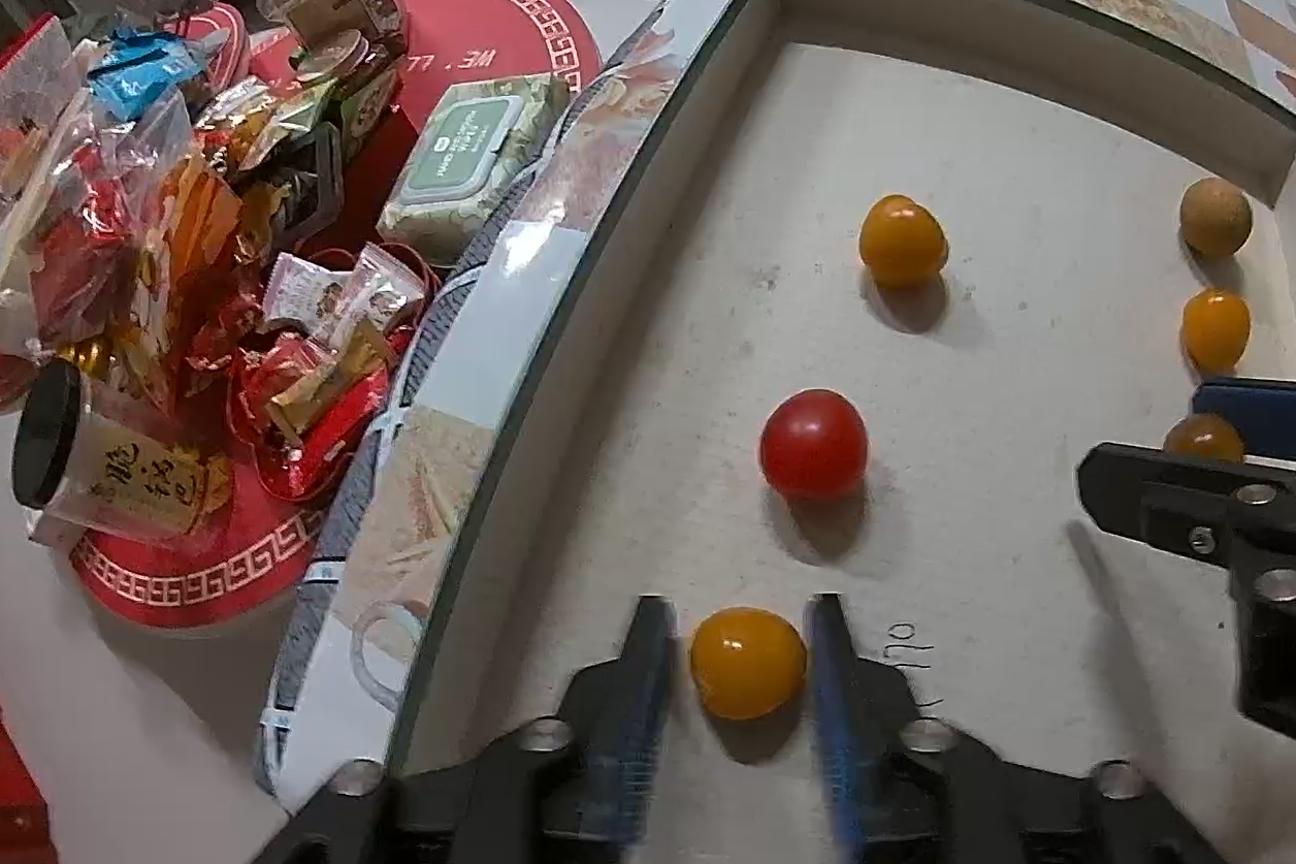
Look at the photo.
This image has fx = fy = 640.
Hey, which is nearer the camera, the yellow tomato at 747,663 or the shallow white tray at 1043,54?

That's the yellow tomato.

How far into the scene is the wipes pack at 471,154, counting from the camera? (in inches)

It's 14 inches away.

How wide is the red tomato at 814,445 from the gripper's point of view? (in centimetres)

roughly 2 centimetres

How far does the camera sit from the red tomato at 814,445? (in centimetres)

I'd estimate 12 centimetres.

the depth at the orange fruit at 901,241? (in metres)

The camera is 0.14 metres from the orange fruit at 901,241.

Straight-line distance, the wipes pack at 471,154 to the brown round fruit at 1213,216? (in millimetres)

It's about 400 millimetres.

